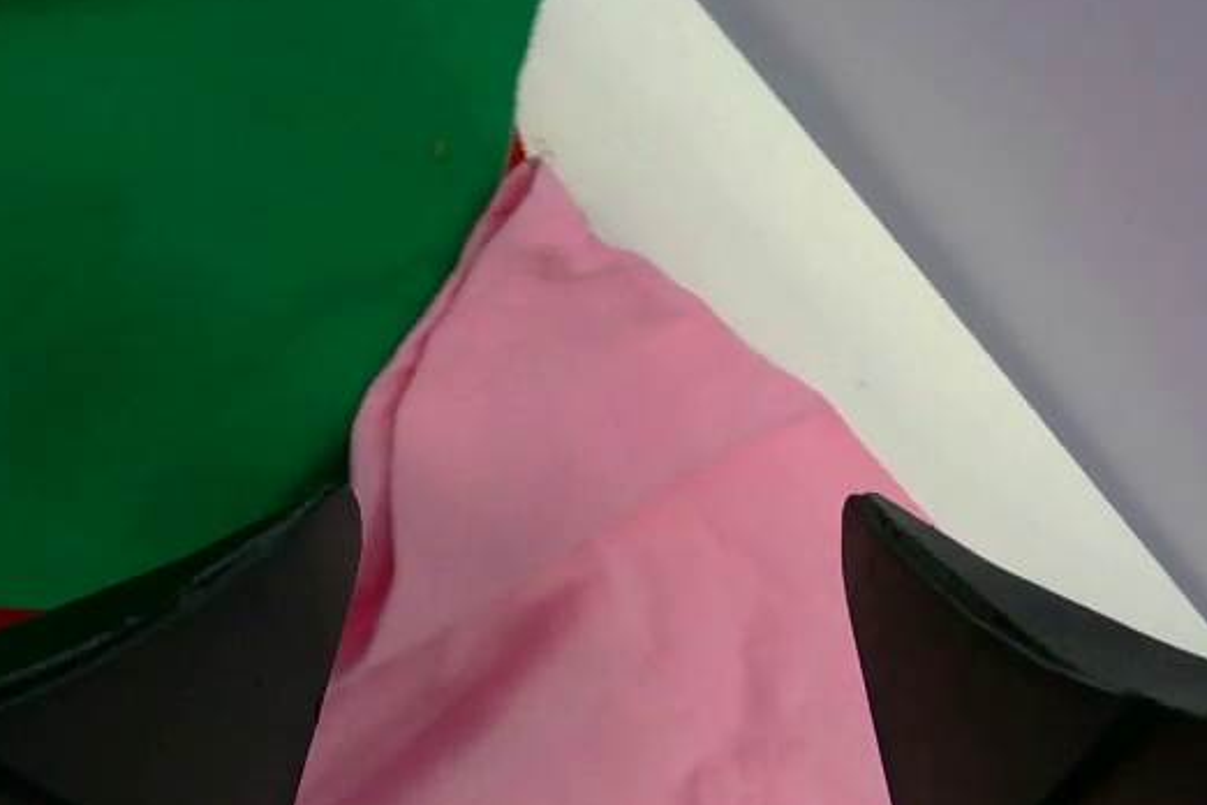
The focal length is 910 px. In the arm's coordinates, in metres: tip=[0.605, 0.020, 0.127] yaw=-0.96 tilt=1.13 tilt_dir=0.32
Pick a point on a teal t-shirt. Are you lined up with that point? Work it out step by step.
Teal t-shirt: at (209, 68)
Where the gripper would land, going straight down: (452, 516)
Offset right in the picture: about -0.062 m
Offset up in the picture: about 0.079 m
Picture right, in the arm's axes = (cos(yaw), sin(yaw)) = (cos(-0.96), sin(-0.96)) = (0.574, -0.819)
Picture up, in the arm's axes = (-sin(yaw), cos(yaw)) = (0.819, 0.574)
Move = offset right * picture right + offset up * picture up = -0.062 * (0.574, -0.819) + 0.079 * (0.819, 0.574) = (0.029, 0.096) m
New position = tip + move = (0.605, 0.020) + (0.029, 0.096) = (0.634, 0.116) m
Distance to move = sqrt(0.029^2 + 0.096^2) = 0.100 m
Lined up (within 0.02 m)? 0.100 >= 0.02, so no
